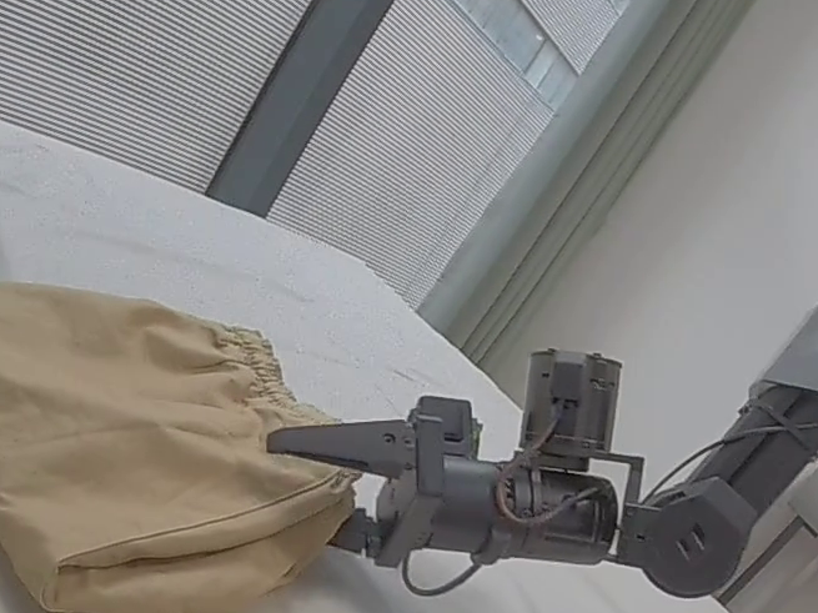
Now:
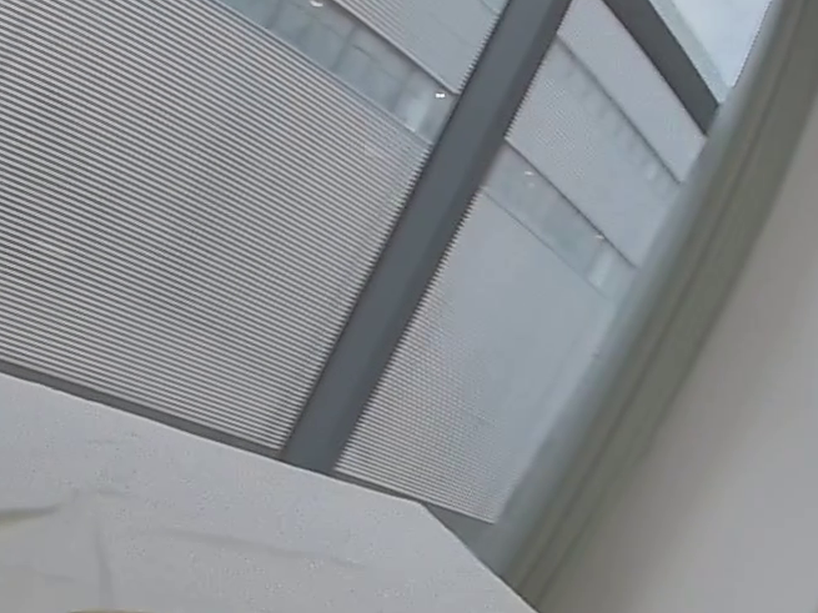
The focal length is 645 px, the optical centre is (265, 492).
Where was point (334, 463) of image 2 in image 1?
[261, 215]
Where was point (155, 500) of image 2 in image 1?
[66, 204]
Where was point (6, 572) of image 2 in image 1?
out of view
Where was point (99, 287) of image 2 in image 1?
out of view
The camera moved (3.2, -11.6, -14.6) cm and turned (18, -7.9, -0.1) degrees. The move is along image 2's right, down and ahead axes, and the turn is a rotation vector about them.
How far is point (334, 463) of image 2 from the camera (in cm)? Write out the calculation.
Match in image 1: (261, 215)
Lens distortion: too large to triangulate
Estimated depth ≈ 165.0 cm
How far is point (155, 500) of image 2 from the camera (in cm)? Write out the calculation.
Match in image 1: (66, 204)
Lens distortion: too large to triangulate
Estimated depth ≈ 96.7 cm
